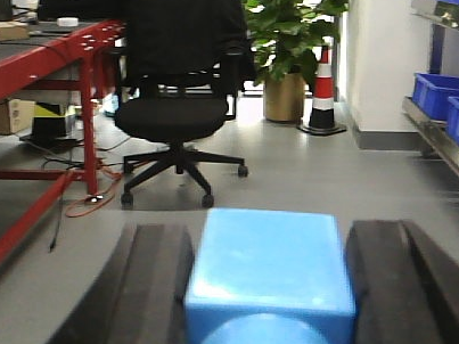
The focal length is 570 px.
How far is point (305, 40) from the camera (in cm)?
329.9
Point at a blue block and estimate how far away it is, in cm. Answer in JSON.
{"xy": [270, 305], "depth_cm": 8.7}
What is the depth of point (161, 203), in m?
2.52
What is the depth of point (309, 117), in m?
3.64
